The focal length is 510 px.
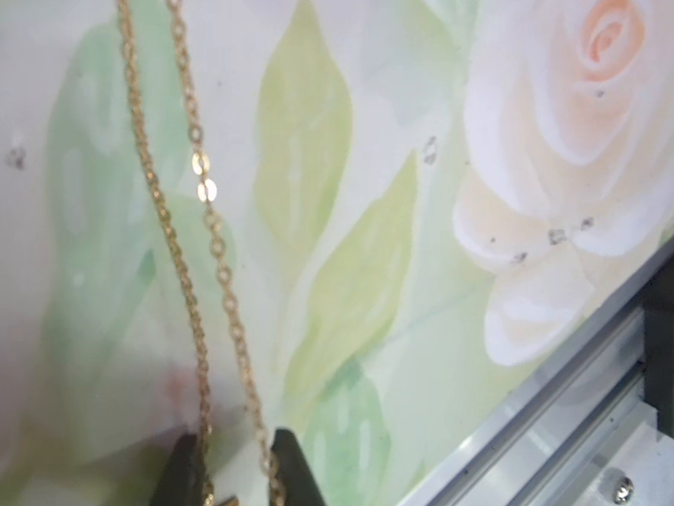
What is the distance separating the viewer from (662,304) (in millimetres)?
210

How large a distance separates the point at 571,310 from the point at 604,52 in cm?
7.3

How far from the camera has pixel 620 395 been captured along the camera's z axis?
223 millimetres

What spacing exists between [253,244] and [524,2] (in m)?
0.085

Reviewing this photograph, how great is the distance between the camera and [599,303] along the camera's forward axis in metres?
0.191

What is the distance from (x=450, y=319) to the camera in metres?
0.141

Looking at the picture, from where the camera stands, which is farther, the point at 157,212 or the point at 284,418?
the point at 284,418

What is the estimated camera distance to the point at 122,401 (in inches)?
3.44

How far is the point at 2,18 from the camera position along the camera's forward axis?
58 mm

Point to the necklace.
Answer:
[207, 189]

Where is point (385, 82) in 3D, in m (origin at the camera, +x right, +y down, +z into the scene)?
(0.009, -0.033, 0.105)

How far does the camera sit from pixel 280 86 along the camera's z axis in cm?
8.9

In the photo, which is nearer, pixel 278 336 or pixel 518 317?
pixel 278 336

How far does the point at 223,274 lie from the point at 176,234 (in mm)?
12

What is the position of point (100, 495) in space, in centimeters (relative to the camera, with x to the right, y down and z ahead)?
(-4.2, 3.9, 9.0)

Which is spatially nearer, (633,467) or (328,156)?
(328,156)

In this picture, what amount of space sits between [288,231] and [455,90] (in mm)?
50

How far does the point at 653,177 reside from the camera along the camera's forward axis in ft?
0.624
